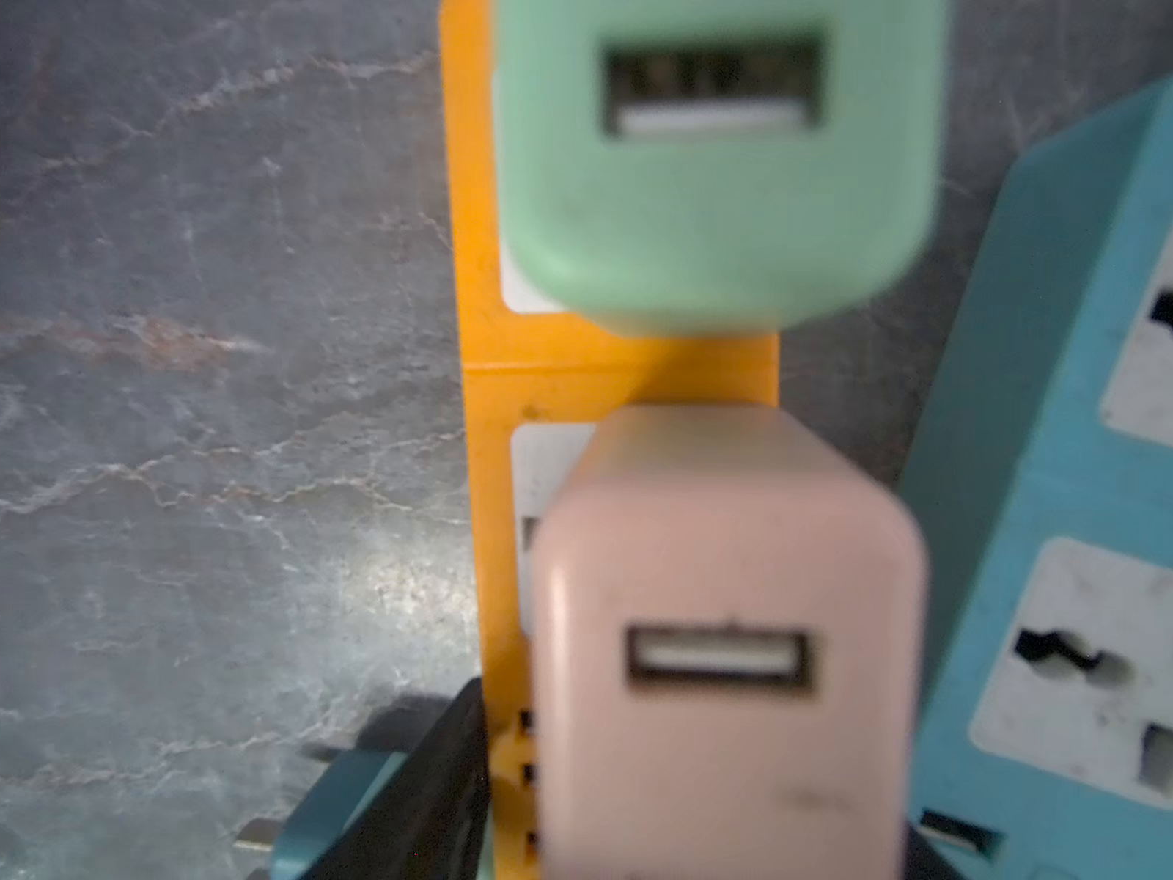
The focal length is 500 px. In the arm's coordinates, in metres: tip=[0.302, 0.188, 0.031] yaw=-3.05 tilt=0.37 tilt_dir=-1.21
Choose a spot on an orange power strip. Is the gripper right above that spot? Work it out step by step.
Orange power strip: pixel (627, 372)
Where the gripper would land: (633, 648)
Gap right in the picture ~ 0.001 m
Gap up in the picture ~ 0.059 m
Picture right, in the arm's axes = (cos(yaw), sin(yaw)) = (cos(-3.05), sin(-3.05)) = (-0.996, -0.091)
Picture up, in the arm's axes = (-sin(yaw), cos(yaw)) = (0.091, -0.996)
Move = gap right * picture right + gap up * picture up = 0.001 * (-0.996, -0.091) + 0.059 * (0.091, -0.996) = (0.004, -0.059) m
New position = tip + move = (0.302, 0.188) + (0.004, -0.059) = (0.306, 0.129) m
Distance to move = sqrt(0.004**2 + (-0.059)**2) = 0.059 m
Lined up (within 0.02 m)? 0.059 >= 0.02, so no
